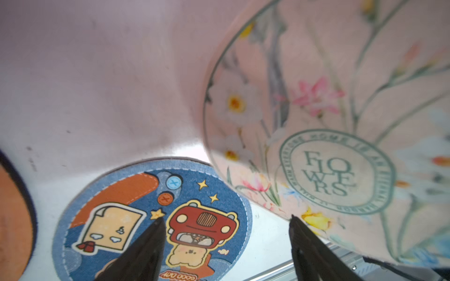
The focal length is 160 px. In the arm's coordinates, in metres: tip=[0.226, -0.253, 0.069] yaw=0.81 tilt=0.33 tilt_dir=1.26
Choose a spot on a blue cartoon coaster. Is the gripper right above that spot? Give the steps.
Blue cartoon coaster: pixel (177, 189)
Going straight down, the gripper lands at: (206, 176)
Error right in the image ~ -0.027 m
Error up in the image ~ -0.008 m
Image right, in the arm's axes = (cos(yaw), sin(yaw)) = (cos(0.81), sin(0.81)) = (0.689, 0.724)
Image up, in the arm's axes = (-sin(yaw), cos(yaw)) = (-0.724, 0.689)
Move = error right * image right + error up * image up = -0.027 * (0.689, 0.724) + (-0.008) * (-0.724, 0.689) = (-0.013, -0.025) m
Goal = tip + move = (0.226, -0.253) + (-0.013, -0.025) = (0.213, -0.278) m
Length of the move = sqrt((-0.013)**2 + (-0.025)**2) = 0.028 m
Lined up (within 0.02 m)? 0.028 >= 0.02, so no
